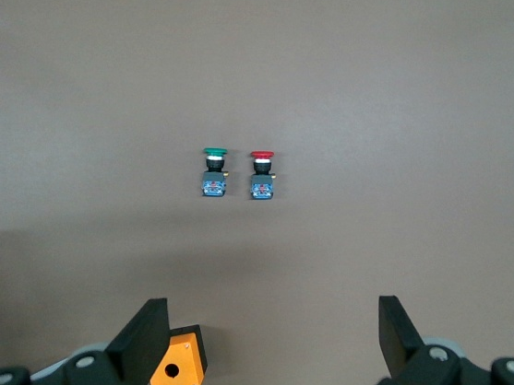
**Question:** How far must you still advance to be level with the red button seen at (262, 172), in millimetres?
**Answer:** Ignoring sideways offset, the red button seen at (262, 172) is ahead of the fingertips along the gripper's axis by 430 mm.

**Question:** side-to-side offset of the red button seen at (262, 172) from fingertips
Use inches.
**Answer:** Compared with the fingertips, the red button seen at (262, 172) sits off to the side by 1.7 in left.

